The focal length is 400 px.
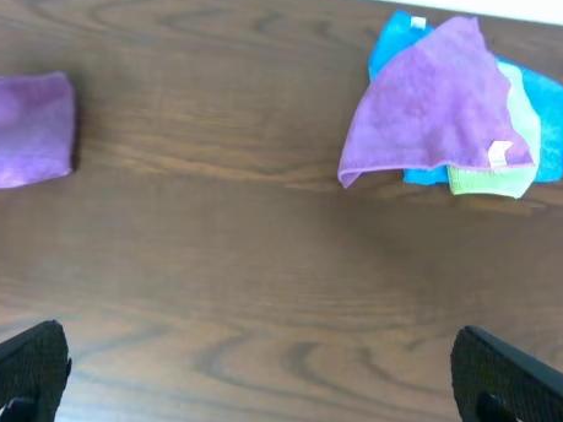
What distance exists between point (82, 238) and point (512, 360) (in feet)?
1.458

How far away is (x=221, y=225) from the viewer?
0.462 meters

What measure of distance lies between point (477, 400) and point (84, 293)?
1.361 feet

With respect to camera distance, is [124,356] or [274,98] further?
[274,98]

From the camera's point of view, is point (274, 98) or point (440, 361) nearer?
point (440, 361)

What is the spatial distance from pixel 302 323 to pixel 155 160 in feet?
0.854

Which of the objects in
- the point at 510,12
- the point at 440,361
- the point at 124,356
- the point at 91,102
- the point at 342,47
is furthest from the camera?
the point at 510,12

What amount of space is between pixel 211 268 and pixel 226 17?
0.375m

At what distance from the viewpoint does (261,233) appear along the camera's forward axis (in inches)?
18.32

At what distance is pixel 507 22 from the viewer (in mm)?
655

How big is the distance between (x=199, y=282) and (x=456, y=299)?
0.295 meters

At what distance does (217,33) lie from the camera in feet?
1.859

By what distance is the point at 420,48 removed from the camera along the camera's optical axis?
53.1 cm

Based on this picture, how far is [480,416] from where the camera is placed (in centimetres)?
8.6

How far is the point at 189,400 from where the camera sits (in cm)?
39.0

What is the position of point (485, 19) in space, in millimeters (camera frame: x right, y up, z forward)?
(323, 306, 651)

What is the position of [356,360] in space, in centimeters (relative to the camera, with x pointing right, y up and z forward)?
(7.9, -15.8, 42.9)

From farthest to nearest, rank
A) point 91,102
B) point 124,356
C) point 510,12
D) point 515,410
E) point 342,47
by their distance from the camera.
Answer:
point 510,12 > point 342,47 > point 91,102 > point 124,356 > point 515,410

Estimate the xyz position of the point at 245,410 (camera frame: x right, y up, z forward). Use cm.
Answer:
(-3.6, -19.9, 39.5)

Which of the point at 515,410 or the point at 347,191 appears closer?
the point at 515,410

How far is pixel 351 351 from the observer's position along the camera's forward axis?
16.97 inches

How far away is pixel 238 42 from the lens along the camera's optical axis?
22.28 inches

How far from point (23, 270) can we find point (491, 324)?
523mm
